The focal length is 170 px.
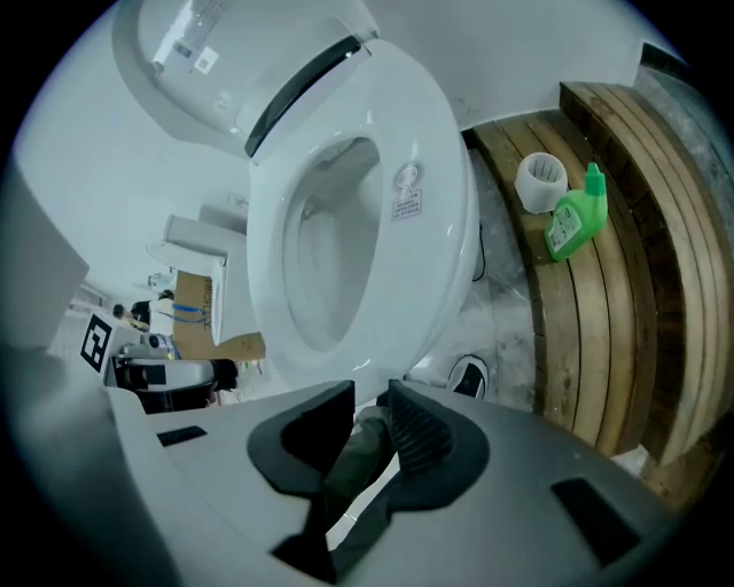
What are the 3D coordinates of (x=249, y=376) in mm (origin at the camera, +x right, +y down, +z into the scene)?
(-1116, 752, 1327)

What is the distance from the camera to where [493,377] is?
401mm

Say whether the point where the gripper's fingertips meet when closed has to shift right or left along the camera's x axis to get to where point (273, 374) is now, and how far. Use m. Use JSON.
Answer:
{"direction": "left", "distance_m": 0.675}

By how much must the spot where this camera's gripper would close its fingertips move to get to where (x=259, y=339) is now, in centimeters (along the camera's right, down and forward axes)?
(-78.8, 26.9, 100.0)

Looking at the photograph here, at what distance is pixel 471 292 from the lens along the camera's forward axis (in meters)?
0.464

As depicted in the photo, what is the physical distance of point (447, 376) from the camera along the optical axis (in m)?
0.471

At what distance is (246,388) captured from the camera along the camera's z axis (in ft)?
4.539

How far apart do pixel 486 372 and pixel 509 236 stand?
1.272 ft

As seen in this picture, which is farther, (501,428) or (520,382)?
(520,382)

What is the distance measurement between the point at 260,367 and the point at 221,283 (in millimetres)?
832

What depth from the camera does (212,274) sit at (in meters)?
0.808

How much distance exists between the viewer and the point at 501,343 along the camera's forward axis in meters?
0.404

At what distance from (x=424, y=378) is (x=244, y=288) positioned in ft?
2.862

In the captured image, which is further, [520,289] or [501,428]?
[520,289]

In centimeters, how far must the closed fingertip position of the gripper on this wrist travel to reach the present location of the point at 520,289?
50.8

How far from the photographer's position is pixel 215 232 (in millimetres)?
668

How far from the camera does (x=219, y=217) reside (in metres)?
0.707

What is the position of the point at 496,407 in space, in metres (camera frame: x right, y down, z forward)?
(0.055, 0.049, 0.058)

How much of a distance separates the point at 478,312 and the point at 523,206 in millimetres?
304

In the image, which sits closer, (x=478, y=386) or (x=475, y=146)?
(x=478, y=386)

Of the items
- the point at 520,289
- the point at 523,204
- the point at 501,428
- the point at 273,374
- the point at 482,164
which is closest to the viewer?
the point at 501,428

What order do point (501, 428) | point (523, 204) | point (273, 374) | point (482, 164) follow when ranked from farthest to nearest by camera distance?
point (273, 374) → point (482, 164) → point (523, 204) → point (501, 428)

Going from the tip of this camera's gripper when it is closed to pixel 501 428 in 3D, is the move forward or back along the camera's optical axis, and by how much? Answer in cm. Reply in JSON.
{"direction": "back", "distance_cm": 6.3}

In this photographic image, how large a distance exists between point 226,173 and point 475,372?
3.564ft

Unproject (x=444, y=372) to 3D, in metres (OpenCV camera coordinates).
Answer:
(0.222, 0.233, 0.479)

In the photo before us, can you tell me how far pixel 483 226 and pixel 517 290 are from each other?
0.215 meters

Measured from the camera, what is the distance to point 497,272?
1.409 ft
